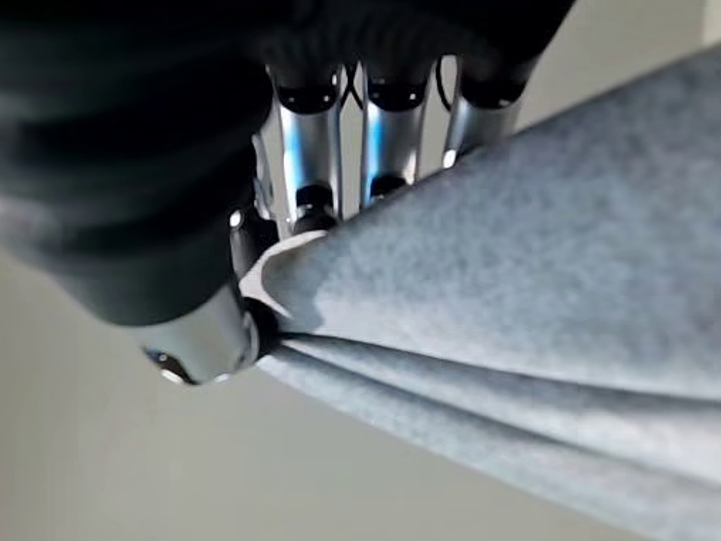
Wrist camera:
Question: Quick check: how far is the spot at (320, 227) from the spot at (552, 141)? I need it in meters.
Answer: 0.093 meters

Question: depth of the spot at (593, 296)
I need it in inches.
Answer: 2.4 inches

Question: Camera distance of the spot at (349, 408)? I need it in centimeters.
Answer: 9.7 centimeters

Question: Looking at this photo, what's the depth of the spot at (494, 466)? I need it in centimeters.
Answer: 8.1 centimeters

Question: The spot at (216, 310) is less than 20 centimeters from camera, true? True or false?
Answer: True

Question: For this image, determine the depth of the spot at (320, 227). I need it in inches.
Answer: 5.8 inches

